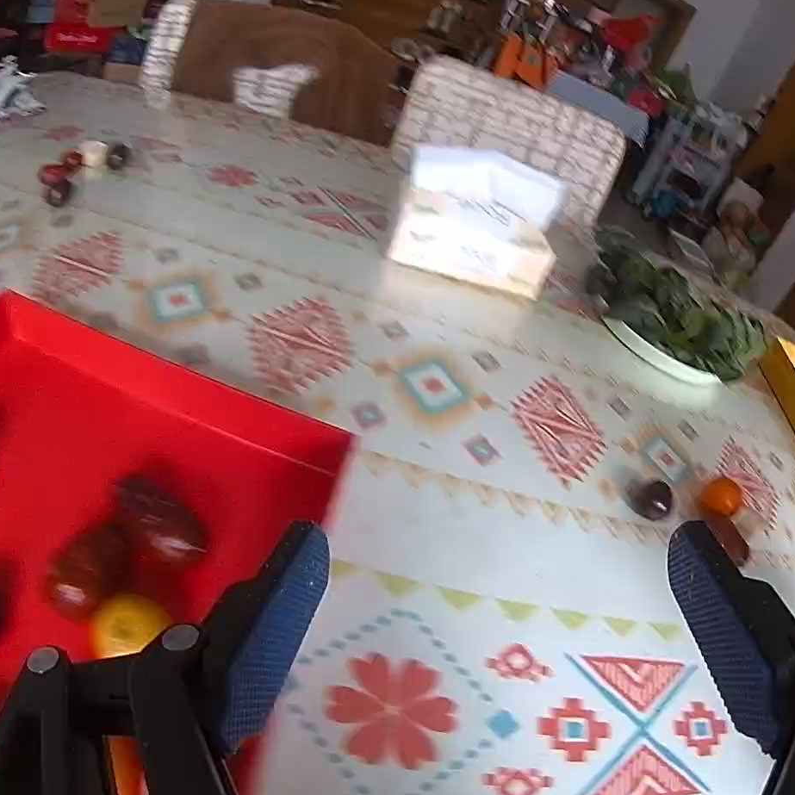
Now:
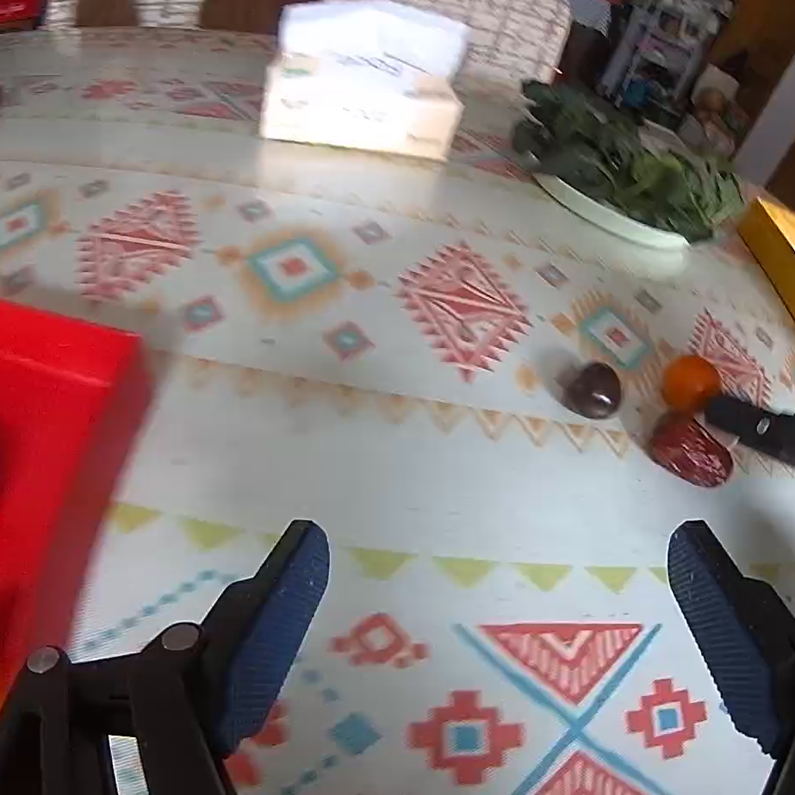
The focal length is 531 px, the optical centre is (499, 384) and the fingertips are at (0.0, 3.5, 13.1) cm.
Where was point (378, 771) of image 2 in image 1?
[517, 750]
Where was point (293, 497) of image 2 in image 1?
[455, 562]
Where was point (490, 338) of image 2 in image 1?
[579, 456]
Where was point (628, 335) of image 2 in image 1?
[674, 458]
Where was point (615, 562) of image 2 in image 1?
[666, 621]
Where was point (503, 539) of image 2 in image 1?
[594, 600]
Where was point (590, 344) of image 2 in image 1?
[648, 464]
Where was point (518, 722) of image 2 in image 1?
[606, 721]
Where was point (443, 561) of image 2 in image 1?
[557, 611]
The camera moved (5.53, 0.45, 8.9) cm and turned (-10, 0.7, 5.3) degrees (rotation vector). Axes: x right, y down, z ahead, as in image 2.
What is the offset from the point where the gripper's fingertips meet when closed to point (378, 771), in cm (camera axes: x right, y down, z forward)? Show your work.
Same point in image 1: (517, 750)
Lens distortion: too large to triangulate
Estimated depth ~ 12.7 cm
Right of the camera ~ -3.7 cm
Down from the camera ~ 11.8 cm
Offset = (right, down, depth) - fingertips = (-3.7, 11.8, 12.7) - (0.0, 3.5, 13.1) = (-3.7, 8.3, -0.4) cm
Between the fingers? no
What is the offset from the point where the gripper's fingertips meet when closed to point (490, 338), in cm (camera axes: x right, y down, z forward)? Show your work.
Same point in image 1: (579, 456)
Lens distortion: small
Corrected for the turn = (579, 456) rotated by (10, -0.7, -5.3) degrees = (574, 356)
Shift in x = 574 - 490 = 84 px
Pixels from centre = 574 - 499 = 75 px
Depth = (focal length * move right - pixels from centre * move ahead) / shift = (531 * 5.53 - 75 * 8.9) / 84 = (2936.43 - 667.5) / 84 = 2268.93 / 84 = 27.0 cm
Right of the camera = (x - centre x) * depth / focal length = (490 - 499) * 27.0 / 531 = -0.5 cm
Down from the camera = (y - centre y) * depth / focal length = (338 - 384) * 27.0 / 531 = -2.3 cm
Offset = (right, down, depth) - fingertips = (-0.5, -2.3, 27.0) - (0.0, 3.5, 13.1) = (-0.5, -5.8, 13.9) cm
Between the fingers? no
